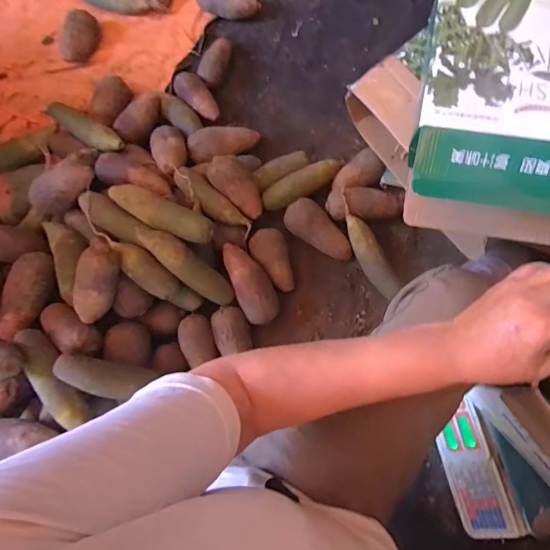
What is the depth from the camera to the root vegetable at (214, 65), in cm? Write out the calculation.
Edge pixels: (227, 39), (208, 85)
True span across the line of sight ≈ 12.5 cm
Span in the image = √((227 − 208)² + (85 − 39)²) = 50 px
Focal length ≈ 390 px
Distance = focal length × true span ÷ span in the image = 390 × 12.5 ÷ 50 = 97.5 cm
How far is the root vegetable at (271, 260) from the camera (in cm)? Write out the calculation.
Edge pixels: (253, 234), (294, 287)
True span across the line of sight ≈ 14.4 cm
Span in the image = √((294 − 253)² + (287 − 234)²) = 67 px
Distance = focal length × true span ÷ span in the image = 390 × 14.4 ÷ 67 = 83.8 cm
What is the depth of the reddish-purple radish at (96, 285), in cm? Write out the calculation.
Edge pixels: (103, 238), (85, 324)
True span across the line of sight ≈ 15.3 cm
Span in the image = √((103 − 85)² + (324 − 238)²) = 88 px
Distance = focal length × true span ÷ span in the image = 390 × 15.3 ÷ 88 = 67.8 cm
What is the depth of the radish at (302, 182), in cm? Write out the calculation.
Edge pixels: (263, 204), (341, 162)
True span across the line of sight ≈ 19.5 cm
Span in the image = √((341 − 263)² + (204 − 162)²) = 89 px
Distance = focal length × true span ÷ span in the image = 390 × 19.5 ÷ 89 = 85.4 cm
